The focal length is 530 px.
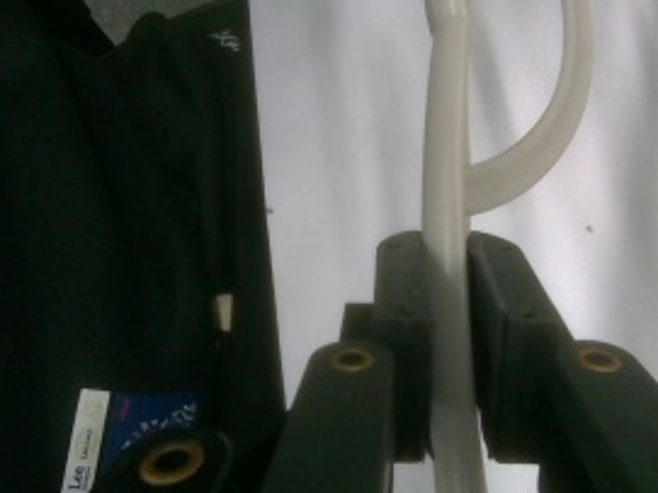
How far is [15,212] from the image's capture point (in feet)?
0.922

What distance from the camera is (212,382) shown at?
0.282 metres

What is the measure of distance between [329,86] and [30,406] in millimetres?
199

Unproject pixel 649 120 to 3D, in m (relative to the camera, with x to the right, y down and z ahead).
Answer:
(0.123, -0.049, 0.188)

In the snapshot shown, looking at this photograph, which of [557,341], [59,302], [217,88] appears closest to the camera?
[557,341]

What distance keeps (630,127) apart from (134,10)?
52.66 inches

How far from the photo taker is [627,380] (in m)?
0.059

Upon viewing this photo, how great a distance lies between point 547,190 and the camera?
0.195m

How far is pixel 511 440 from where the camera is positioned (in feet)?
0.237

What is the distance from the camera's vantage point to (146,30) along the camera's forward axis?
1.182 ft

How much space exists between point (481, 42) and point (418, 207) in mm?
80

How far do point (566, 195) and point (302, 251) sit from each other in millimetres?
109

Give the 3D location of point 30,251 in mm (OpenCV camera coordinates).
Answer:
(-144, 2, 277)

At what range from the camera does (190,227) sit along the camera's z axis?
1.016 ft

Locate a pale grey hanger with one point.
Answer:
[445, 129]

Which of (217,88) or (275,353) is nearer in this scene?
(275,353)

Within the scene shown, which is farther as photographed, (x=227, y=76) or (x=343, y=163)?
(x=227, y=76)

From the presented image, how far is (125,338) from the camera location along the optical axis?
10.80 inches
